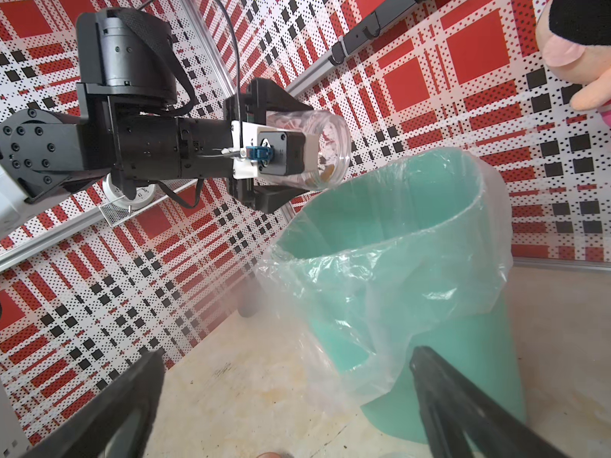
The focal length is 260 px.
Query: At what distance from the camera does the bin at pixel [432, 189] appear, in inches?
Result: 13.3 in
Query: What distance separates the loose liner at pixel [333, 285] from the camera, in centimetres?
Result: 20.6 cm
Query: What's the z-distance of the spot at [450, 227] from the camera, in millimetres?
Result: 173 mm
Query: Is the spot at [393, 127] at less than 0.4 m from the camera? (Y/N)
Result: N
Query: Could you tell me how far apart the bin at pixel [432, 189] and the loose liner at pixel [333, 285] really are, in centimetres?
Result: 20.9 cm
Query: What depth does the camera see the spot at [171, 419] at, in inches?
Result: 20.2 in
